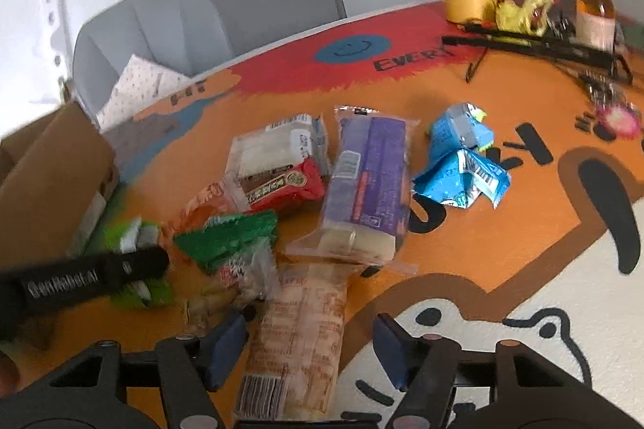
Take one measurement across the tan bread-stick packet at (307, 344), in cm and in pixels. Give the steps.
Physical size ≈ 3.7 cm
Edge pixels: (258, 333), (340, 352)
Size in pixels = √((340 - 258)² + (352 - 333)²) = 84 px
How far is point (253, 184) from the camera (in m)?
0.234
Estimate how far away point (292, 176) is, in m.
0.222
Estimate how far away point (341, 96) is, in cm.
31.9
